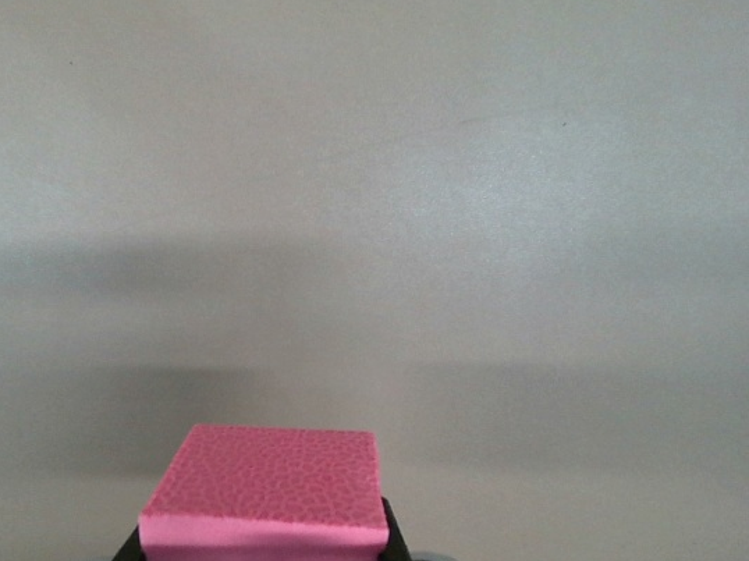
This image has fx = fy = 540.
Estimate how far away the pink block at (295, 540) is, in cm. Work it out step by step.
Actual size ≈ 5.7 cm
Edge pixels: (141, 540), (386, 540)
Size in pixels = 386 - 141 = 245 px
Depth = focal length × actual size / size in pixels = 540 × 5.7 / 245 = 12.6 cm
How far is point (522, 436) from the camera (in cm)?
32.1
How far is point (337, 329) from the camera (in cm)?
31.4
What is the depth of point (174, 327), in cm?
31.7
